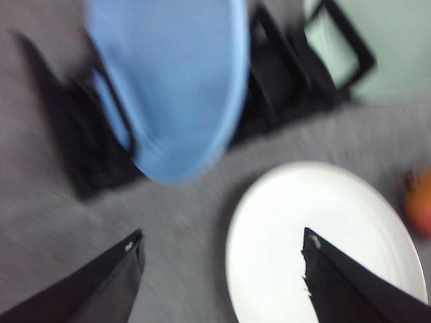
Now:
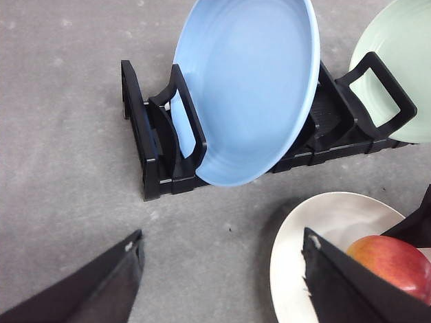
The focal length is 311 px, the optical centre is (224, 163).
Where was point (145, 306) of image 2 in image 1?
hidden
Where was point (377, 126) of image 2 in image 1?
[336, 83]
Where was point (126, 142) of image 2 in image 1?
[49, 135]
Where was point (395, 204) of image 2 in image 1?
[358, 169]
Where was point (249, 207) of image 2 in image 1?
[203, 193]
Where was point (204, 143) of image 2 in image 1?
[134, 136]
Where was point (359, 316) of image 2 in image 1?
on the gripper
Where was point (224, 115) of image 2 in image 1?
[159, 94]
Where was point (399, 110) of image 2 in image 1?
[359, 64]
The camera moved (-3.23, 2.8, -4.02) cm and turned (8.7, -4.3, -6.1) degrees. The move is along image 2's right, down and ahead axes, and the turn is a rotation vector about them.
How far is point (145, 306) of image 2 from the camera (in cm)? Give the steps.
In image 1: hidden, so can't triangulate
Depth ≈ 27.8 cm
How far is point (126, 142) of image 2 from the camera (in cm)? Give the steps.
In image 1: (49, 135)
Lens distortion: small
Corrected for the turn = (49, 135) rotated by (-8.7, 4.3, 6.1) degrees = (81, 166)
Disparity in x = 81 − 126 = -45 px
Pixels from centre = 81 − 224 = -143 px
Depth = (focal length × move right − pixels from centre × move ahead) ÷ disparity = (311 × (-3.23) − (-143) × (-4.02)) ÷ (-45) = (-1004.53 − 574.86) ÷ (-45) = -1579.39 ÷ (-45) = 35.1 cm
